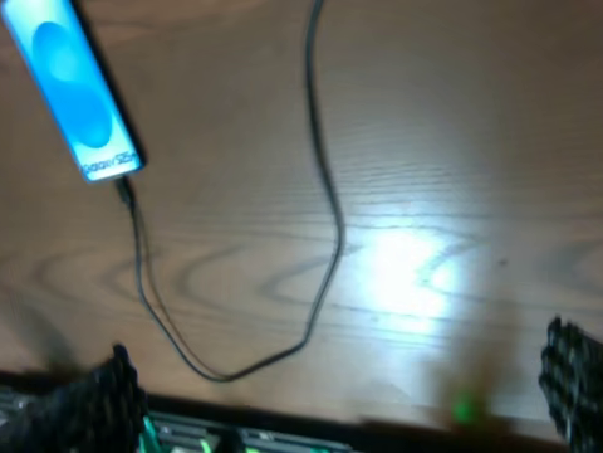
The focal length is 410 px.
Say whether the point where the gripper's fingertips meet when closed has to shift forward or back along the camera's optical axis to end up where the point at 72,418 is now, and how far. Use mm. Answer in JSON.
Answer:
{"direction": "back", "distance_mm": 18}

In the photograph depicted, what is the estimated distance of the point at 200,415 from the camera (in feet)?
1.619

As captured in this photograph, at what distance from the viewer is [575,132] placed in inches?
9.00

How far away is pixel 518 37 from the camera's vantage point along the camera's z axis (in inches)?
8.70

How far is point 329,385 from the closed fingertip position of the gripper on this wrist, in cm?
32.2

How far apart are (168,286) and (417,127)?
28.9 centimetres

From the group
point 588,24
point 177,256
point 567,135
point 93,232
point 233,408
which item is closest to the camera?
point 588,24

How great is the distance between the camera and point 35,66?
35.0 centimetres

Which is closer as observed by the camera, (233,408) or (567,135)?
(567,135)

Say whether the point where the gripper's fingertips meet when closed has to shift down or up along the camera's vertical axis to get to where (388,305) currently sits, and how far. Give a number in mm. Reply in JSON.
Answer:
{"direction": "down", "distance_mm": 30}

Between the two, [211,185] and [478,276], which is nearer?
[478,276]

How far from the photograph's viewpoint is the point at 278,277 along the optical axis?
14.18 inches

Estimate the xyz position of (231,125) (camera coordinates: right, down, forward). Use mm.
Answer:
(-52, -77, 314)

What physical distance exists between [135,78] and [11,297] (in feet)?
1.245

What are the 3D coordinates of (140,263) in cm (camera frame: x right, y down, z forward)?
(-16.2, 3.7, 42.0)

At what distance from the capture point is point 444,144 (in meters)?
0.260

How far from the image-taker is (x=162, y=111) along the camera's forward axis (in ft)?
1.091

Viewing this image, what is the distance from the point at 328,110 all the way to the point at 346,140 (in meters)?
0.024

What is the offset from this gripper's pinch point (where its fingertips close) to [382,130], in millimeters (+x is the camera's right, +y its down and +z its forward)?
(49, -99, 177)

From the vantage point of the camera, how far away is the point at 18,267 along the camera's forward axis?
0.505 meters

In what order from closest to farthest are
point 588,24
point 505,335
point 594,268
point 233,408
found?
point 588,24 < point 594,268 < point 505,335 < point 233,408

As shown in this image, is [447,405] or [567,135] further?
[447,405]

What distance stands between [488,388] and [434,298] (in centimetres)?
9.4

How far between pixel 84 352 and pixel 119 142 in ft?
1.044

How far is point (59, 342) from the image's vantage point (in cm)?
54.5

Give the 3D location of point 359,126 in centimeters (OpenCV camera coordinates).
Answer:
(4.0, -6.8, 27.7)

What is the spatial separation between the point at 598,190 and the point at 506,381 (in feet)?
0.552
